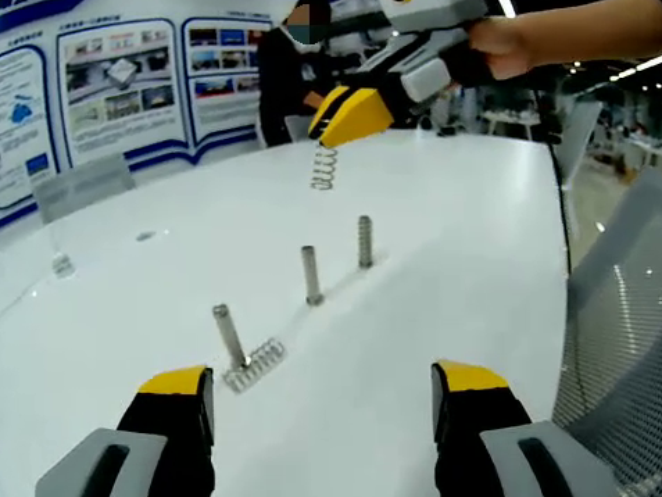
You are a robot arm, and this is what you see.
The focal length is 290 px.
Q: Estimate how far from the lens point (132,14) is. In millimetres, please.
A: The camera is 1242 millimetres from point (132,14).
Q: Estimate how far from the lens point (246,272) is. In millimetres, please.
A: The camera is 337 millimetres from point (246,272).
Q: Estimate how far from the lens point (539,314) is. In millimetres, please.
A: The camera is 224 millimetres from point (539,314).
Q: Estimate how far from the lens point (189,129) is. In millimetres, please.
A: The camera is 1994 millimetres from point (189,129).
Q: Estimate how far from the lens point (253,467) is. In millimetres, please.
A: The camera is 136 millimetres from point (253,467).
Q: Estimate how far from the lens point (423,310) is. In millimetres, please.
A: The camera is 257 millimetres from point (423,310).
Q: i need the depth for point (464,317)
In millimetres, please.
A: Somewhere near 241 millimetres.
